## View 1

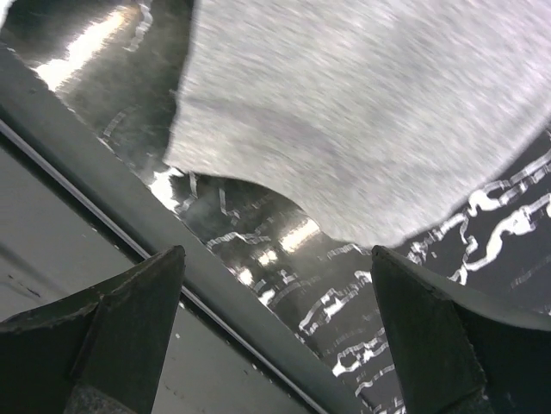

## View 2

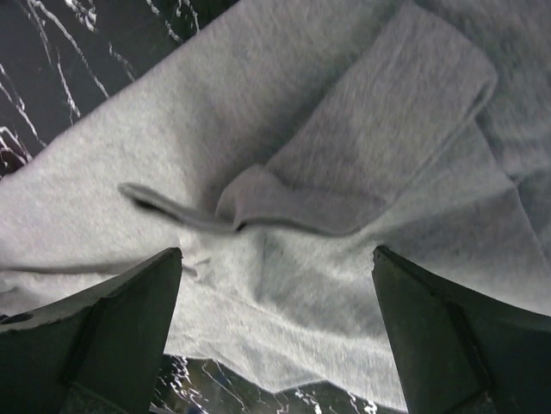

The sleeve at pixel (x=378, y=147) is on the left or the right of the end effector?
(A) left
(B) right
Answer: B
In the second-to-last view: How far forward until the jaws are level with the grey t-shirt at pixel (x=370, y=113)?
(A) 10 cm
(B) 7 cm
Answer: B
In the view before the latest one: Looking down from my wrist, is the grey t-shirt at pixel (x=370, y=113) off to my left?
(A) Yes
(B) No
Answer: B
